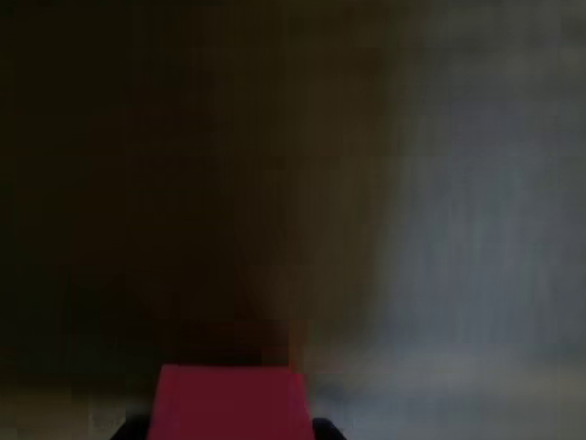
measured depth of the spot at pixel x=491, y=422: 125 mm
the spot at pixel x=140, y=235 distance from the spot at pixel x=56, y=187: 17 mm
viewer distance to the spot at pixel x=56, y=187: 92 mm
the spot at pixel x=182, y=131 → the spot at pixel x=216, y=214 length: 16 mm
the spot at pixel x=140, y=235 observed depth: 97 mm
